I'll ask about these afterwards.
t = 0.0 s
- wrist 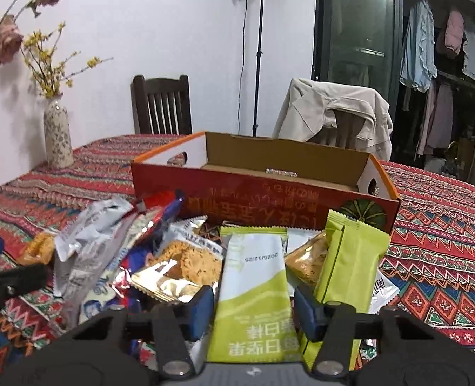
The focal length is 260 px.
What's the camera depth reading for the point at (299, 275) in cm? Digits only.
18.6
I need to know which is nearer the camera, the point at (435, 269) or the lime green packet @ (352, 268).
lime green packet @ (352, 268)
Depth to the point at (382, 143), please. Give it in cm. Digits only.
107.6
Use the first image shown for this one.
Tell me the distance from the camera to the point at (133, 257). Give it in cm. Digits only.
16.4
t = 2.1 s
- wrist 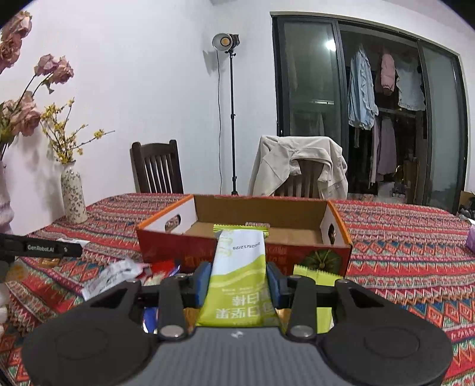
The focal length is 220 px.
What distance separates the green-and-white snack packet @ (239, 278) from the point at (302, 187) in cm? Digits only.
121.2
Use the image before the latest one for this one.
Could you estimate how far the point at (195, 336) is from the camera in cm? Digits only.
8.3
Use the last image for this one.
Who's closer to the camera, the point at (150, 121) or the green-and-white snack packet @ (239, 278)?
green-and-white snack packet @ (239, 278)
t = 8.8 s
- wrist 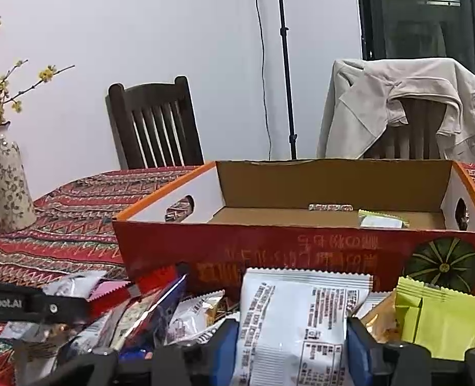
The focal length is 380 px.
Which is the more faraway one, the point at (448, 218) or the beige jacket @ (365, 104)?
beige jacket @ (365, 104)
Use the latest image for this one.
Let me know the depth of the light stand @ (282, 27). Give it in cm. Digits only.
177.4
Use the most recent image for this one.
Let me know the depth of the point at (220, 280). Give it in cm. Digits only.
31.5
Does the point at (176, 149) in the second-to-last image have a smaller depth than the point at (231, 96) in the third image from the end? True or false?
True
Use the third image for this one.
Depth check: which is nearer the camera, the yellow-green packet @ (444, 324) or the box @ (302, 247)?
yellow-green packet
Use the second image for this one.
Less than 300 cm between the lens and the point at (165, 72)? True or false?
True
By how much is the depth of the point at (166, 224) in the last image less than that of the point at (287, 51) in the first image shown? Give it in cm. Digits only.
139.1
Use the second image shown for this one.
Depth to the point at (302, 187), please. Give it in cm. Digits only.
125.7
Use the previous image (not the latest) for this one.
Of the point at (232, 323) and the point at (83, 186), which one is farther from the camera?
point at (83, 186)
